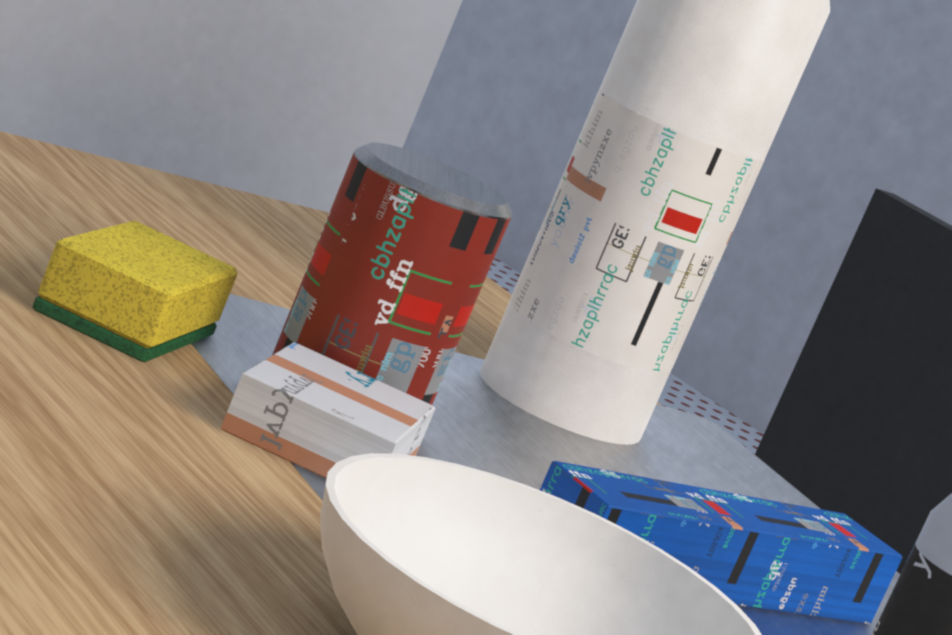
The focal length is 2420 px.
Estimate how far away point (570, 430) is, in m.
1.179
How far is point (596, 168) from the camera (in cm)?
116.4
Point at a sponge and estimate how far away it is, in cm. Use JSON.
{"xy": [134, 289], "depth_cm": 100.3}
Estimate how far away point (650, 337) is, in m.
1.174
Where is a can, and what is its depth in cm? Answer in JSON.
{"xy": [398, 268], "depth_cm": 102.3}
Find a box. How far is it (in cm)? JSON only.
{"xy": [744, 541], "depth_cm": 100.3}
